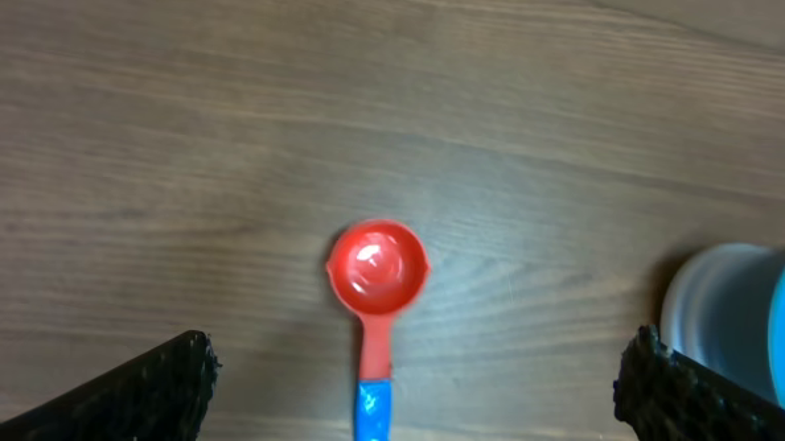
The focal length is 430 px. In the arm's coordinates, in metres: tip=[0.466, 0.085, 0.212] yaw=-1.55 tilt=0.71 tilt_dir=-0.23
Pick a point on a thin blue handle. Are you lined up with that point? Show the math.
Thin blue handle: pixel (374, 390)
Spot straight below the gripper: (360, 320)
Offset right in the image ≈ 0.011 m
Offset up in the image ≈ -0.044 m
Image right, in the arm's axes = (cos(yaw), sin(yaw)) = (cos(-1.55), sin(-1.55)) = (0.021, -1.000)
Image up, in the arm's axes = (-sin(yaw), cos(yaw)) = (1.000, 0.021)
Move = offset right × image right + offset up × image up = 0.011 × (0.021, -1.000) + (-0.044) × (1.000, 0.021) = (-0.044, -0.012) m
New position = tip + move = (0.466, 0.085) + (-0.044, -0.012) = (0.422, 0.073) m
Length of the move = √((-0.044)² + (-0.012)²) = 0.046 m
Lined up (within 0.02 m)? 0.046 ≥ 0.02, so no
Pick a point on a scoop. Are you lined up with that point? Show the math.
Scoop: pixel (377, 267)
Spot straight below the gripper: (360, 320)
Offset right in the image ≈ 0.010 m
Offset up in the image ≈ 0.036 m
Image right, in the arm's axes = (cos(yaw), sin(yaw)) = (cos(-1.55), sin(-1.55)) = (0.021, -1.000)
Image up, in the arm's axes = (-sin(yaw), cos(yaw)) = (1.000, 0.021)
Move = offset right × image right + offset up × image up = 0.010 × (0.021, -1.000) + 0.036 × (1.000, 0.021) = (0.036, -0.009) m
New position = tip + move = (0.466, 0.085) + (0.036, -0.009) = (0.502, 0.076) m
Length of the move = √(0.036² + (-0.009)²) = 0.037 m
Lined up (within 0.02 m)? 0.037 ≥ 0.02, so no
